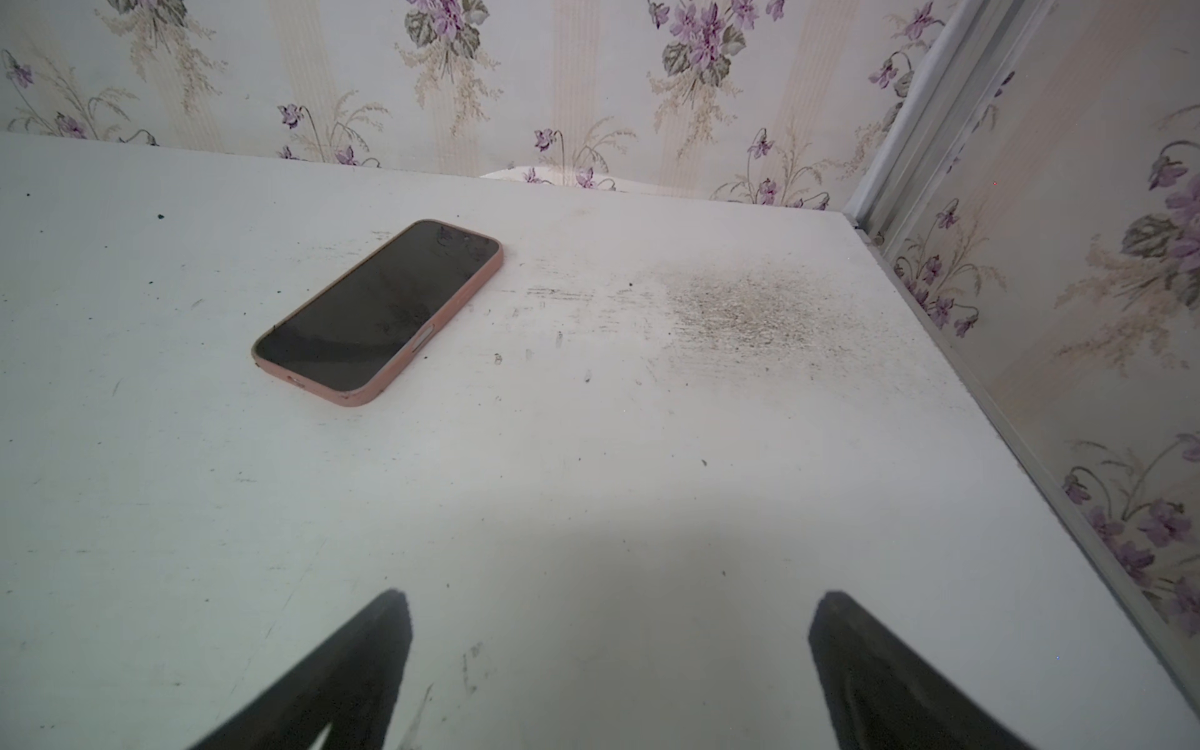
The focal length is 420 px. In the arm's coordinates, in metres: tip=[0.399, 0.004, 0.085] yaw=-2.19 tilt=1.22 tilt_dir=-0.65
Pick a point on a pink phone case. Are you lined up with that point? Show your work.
Pink phone case: at (364, 394)
Where the gripper would land if lowered vertically: (586, 682)
Gap right in the picture: about -0.118 m
Gap up in the picture: about 0.115 m
Picture right, in the arm's axes = (cos(yaw), sin(yaw)) = (cos(-2.19), sin(-2.19)) = (-0.580, -0.814)
Picture up, in the arm's axes = (-sin(yaw), cos(yaw)) = (0.814, -0.580)
Move = gap right * picture right + gap up * picture up = -0.118 * (-0.580, -0.814) + 0.115 * (0.814, -0.580) = (0.162, 0.029) m
Goal = tip + move = (0.399, 0.004) + (0.162, 0.029) = (0.561, 0.033) m
Length of the move = sqrt(0.162^2 + 0.029^2) = 0.165 m
Lined up (within 0.02 m)? 0.165 >= 0.02, so no
